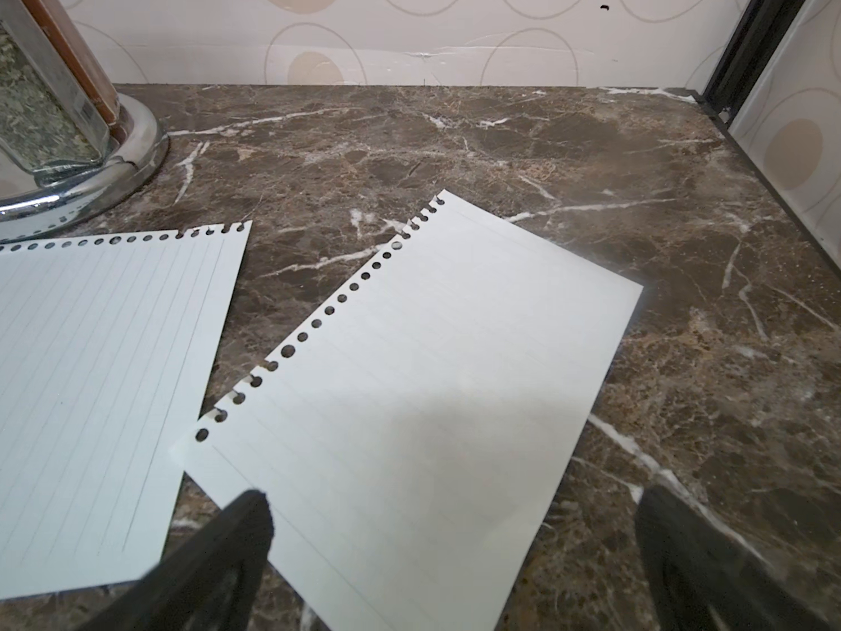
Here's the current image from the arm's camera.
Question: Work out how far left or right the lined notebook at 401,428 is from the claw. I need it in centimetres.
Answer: 2.5 centimetres to the left

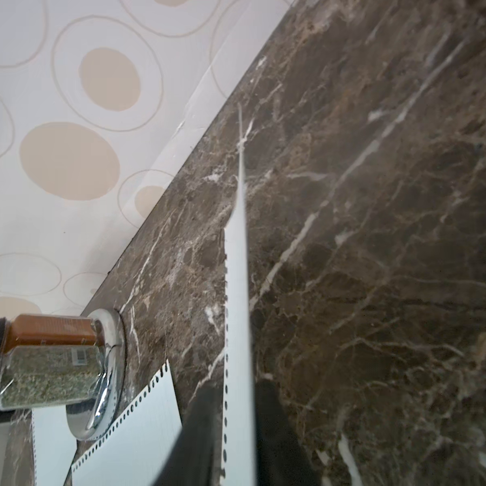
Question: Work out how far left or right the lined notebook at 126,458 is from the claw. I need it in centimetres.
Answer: 10.9 centimetres to the left

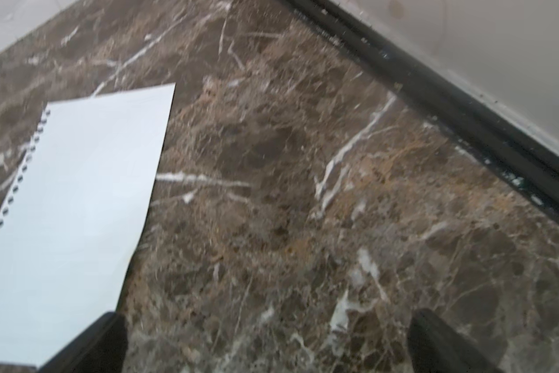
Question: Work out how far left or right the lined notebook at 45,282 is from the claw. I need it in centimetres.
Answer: 16.1 centimetres to the left

